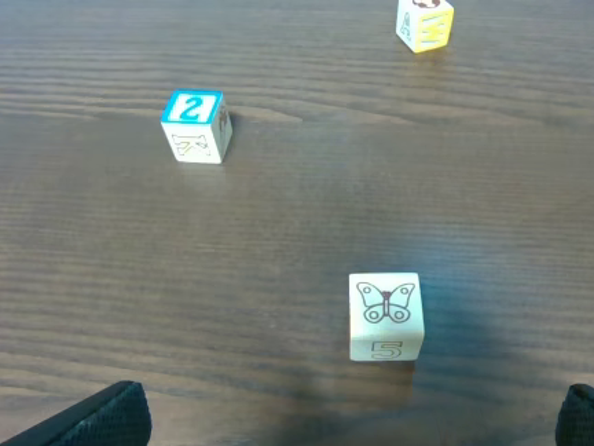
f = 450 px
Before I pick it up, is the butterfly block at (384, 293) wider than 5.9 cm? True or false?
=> false
